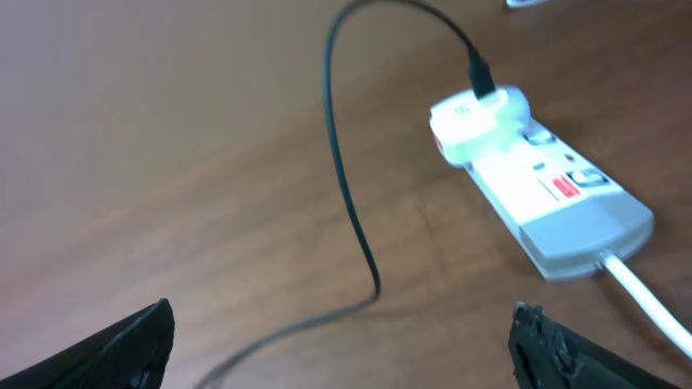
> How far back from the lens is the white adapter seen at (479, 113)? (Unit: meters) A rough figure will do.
Depth: 0.25 meters.
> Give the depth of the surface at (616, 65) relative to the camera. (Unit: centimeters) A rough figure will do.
About 32 centimeters from the camera.
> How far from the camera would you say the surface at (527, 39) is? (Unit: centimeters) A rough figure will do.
42 centimeters.
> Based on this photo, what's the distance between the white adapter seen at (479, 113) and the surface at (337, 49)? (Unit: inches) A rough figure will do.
My estimate is 12 inches.
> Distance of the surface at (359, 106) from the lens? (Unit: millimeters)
It's about 486 millimeters away.
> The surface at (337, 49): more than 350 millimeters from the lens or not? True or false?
true
